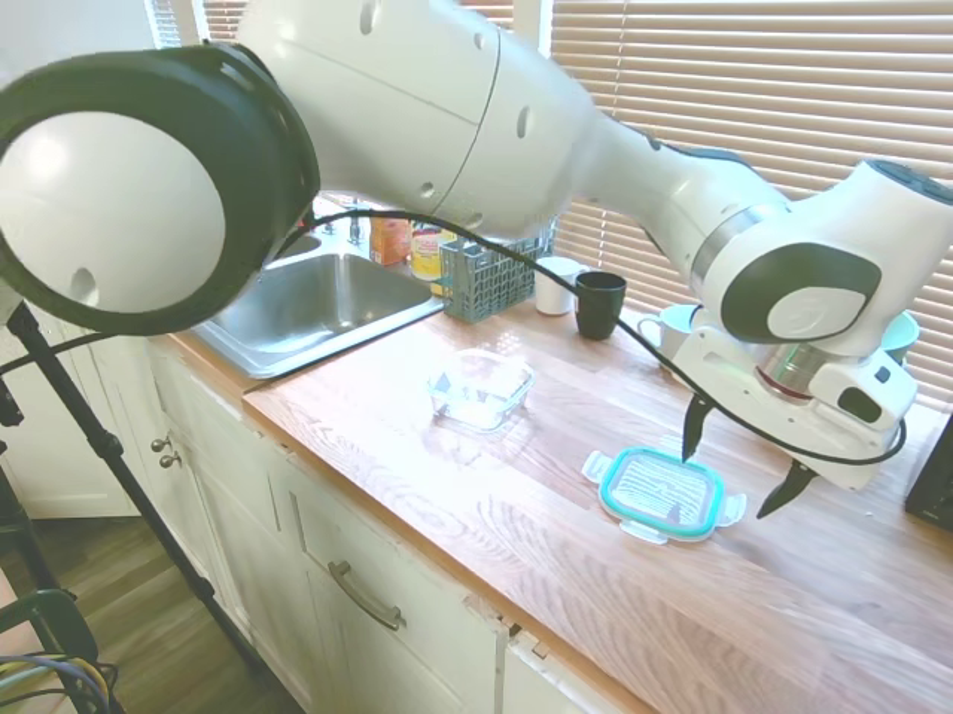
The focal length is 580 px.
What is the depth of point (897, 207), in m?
0.376
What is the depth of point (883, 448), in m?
0.458
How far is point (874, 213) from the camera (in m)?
0.379
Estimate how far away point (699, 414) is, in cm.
59.6
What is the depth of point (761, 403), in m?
0.531
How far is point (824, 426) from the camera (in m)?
0.497
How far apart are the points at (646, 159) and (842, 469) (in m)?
0.312
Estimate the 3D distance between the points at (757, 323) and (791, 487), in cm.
23.6
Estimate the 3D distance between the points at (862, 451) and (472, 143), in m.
0.417
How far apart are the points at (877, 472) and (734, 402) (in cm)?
12.4
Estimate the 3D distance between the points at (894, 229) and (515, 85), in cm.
28.3
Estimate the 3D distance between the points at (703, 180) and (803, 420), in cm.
22.9
